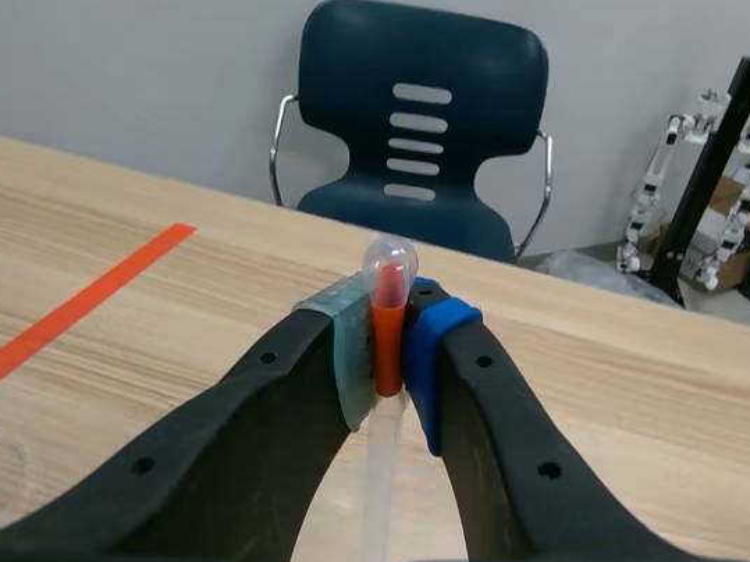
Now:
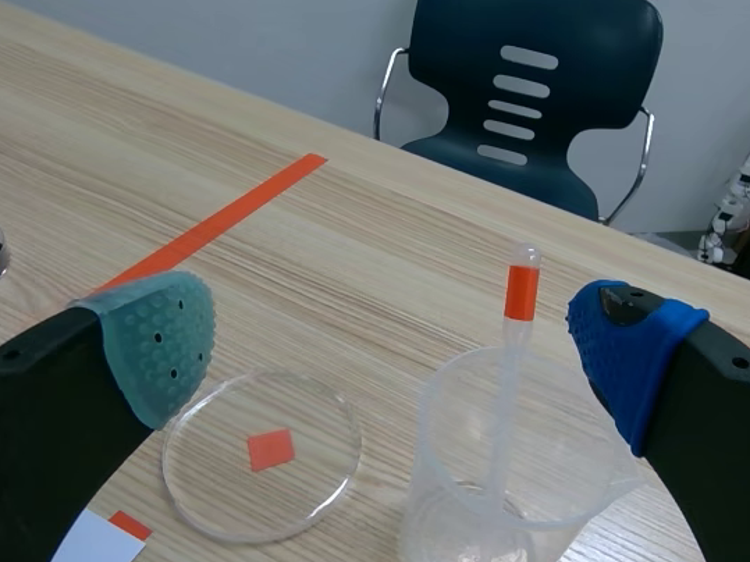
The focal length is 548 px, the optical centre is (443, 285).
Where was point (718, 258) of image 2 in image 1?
[636, 266]
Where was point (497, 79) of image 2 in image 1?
[393, 118]
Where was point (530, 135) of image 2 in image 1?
[435, 170]
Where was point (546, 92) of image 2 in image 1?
[444, 126]
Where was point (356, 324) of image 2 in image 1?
hidden
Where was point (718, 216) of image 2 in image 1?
[630, 226]
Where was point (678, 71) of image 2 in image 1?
[571, 93]
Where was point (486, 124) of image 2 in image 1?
[389, 163]
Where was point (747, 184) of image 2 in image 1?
[652, 192]
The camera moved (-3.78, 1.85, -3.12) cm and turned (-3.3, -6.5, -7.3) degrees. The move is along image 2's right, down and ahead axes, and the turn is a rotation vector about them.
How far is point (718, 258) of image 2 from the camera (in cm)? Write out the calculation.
Same point in image 1: (636, 266)
Lens distortion: small
Without the rotation = (636, 266) rotated by (3.3, 6.5, 7.3) degrees = (713, 263)
Shift in x = 713 - 718 = -5 px, too small to triangulate
Depth by eye: about 164.4 cm
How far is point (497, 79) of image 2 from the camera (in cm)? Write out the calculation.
Same point in image 1: (393, 118)
Lens distortion: small
Without the rotation = (393, 118) rotated by (3.3, 6.5, 7.3) degrees = (479, 82)
Shift in x = 479 - 497 = -18 px
Pixels from centre = 479 - 443 = 36 px
Depth = (focal length * move right - pixels from centre * move ahead) / shift = (548 * (-3.78) - 36 * (-3.12)) / (-18) = (-2071.44 - (-112.32)) / (-18) = -1959.12 / (-18) = 108.8 cm
